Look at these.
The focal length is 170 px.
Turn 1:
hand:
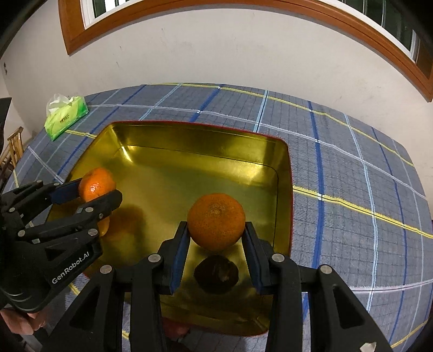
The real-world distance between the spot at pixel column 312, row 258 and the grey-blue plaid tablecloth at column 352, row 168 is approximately one hundred seventy-two millimetres.
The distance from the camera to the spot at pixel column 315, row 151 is two hundred twenty-one millimetres.
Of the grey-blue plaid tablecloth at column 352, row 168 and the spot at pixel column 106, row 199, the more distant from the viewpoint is the grey-blue plaid tablecloth at column 352, row 168.
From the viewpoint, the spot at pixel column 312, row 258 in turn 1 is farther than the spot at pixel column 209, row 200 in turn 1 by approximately twenty-eight millimetres.
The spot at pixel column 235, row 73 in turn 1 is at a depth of four hundred twenty-two millimetres.
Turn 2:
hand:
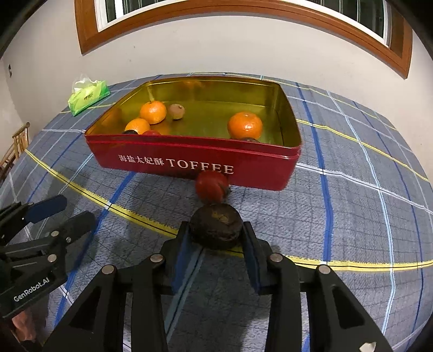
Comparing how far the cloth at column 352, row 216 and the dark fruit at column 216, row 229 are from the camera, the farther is the cloth.
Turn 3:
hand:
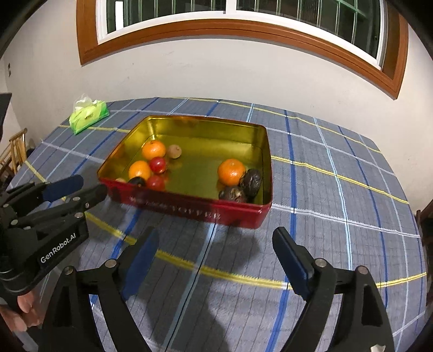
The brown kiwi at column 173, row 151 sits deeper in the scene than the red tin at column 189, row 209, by eighty-one millimetres.
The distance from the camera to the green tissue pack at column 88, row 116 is three hundred seventy-two millimetres.
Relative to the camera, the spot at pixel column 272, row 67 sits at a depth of four hundred sixty-two millimetres.
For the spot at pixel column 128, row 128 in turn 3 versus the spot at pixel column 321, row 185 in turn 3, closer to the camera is the spot at pixel column 321, row 185 in turn 3.
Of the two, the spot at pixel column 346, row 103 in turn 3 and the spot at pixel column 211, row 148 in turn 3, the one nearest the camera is the spot at pixel column 211, row 148 in turn 3.
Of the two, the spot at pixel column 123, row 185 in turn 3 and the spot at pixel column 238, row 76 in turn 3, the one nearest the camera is the spot at pixel column 123, row 185 in turn 3.
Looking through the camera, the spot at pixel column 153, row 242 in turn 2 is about one hundred twenty-four millimetres away.
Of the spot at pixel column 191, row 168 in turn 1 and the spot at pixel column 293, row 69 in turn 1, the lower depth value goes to the spot at pixel column 191, row 168 in turn 1.
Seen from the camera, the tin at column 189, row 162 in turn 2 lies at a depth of one hundred forty-six millimetres.
